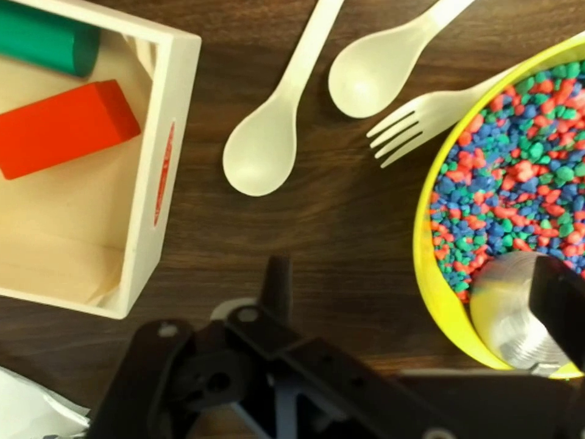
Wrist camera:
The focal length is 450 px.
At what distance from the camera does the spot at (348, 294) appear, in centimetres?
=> That's 29.0 cm.
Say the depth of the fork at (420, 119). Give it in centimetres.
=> Roughly 24.5 cm from the viewpoint.
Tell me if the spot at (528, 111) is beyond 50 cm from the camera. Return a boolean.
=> false
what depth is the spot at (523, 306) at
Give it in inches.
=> Roughly 8.7 in.
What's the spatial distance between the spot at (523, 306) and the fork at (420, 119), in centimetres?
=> approx 11.3 cm
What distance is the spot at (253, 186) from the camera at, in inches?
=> It's 9.9 in away.
